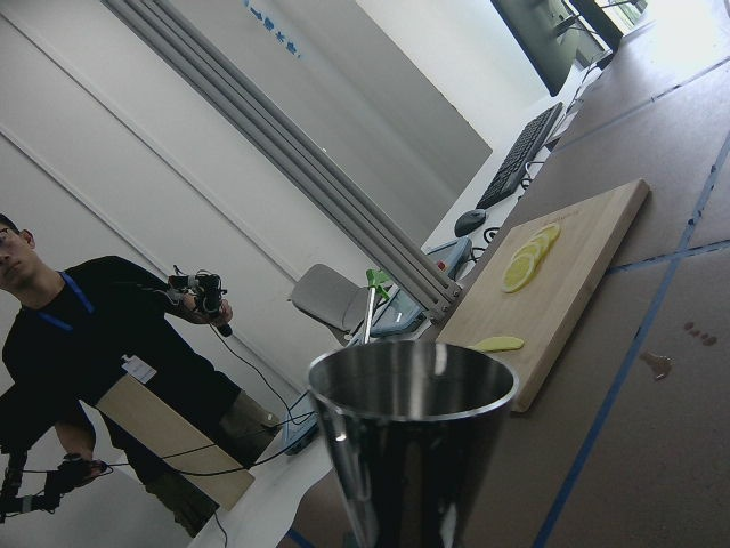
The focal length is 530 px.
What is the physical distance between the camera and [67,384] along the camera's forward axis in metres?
1.187

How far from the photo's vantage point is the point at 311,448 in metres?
1.140

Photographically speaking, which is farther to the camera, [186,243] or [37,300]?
[186,243]

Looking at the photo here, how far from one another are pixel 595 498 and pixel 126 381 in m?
1.072

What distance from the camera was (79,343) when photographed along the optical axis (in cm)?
125.5

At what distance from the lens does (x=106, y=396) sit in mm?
1166

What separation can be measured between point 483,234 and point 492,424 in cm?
117.3

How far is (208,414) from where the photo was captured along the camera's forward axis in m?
1.594

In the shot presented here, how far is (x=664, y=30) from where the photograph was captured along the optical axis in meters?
1.030

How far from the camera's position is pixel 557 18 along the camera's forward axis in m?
1.316

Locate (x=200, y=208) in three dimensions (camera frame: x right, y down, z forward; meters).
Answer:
(-0.819, -0.340, 2.629)

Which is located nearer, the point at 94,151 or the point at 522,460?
the point at 522,460

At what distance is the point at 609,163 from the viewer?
78.0 centimetres

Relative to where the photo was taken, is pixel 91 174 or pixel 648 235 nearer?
pixel 648 235

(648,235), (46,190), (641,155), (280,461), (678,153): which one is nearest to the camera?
(648,235)

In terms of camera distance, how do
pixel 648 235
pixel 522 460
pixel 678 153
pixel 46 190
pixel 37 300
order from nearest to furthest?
pixel 522 460 < pixel 648 235 < pixel 678 153 < pixel 37 300 < pixel 46 190

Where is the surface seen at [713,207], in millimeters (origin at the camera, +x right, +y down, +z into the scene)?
(341, -68, 518)

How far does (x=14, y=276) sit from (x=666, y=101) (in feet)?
5.580

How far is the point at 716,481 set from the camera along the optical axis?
0.321m

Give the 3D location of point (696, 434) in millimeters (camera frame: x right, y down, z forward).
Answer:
(222, 106, 355)

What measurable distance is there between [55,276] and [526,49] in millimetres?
1488

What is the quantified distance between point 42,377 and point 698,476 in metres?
1.247

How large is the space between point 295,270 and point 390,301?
145.5 cm
